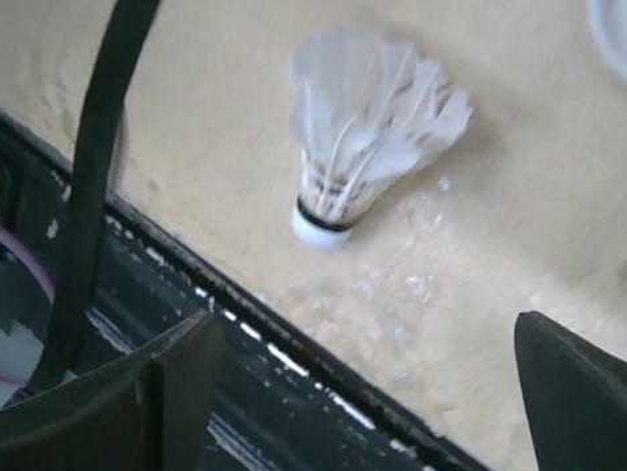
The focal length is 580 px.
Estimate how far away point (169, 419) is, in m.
0.108
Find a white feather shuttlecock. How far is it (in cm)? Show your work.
Position in the image: (381, 108)
Opposite edges: (290, 61), (395, 179)
Apparent size = sqrt((395 - 290)^2 + (179 - 61)^2) = 158 px
Physical size: about 6.0 cm
Distance from the camera = focal length * physical size / apparent size = 580 * 6.0 / 158 = 22.0 cm
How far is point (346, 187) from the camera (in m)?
0.210
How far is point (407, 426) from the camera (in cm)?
25.7
